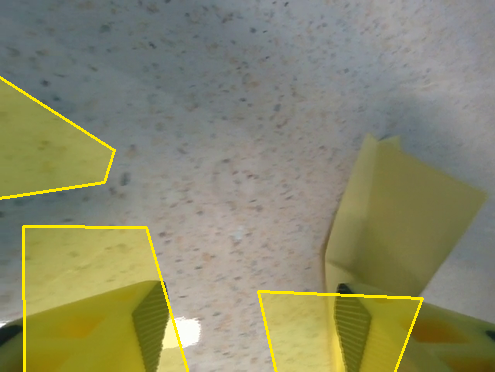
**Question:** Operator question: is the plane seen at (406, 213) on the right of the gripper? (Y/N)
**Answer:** Y

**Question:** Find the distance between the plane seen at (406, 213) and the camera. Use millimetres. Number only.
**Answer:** 226

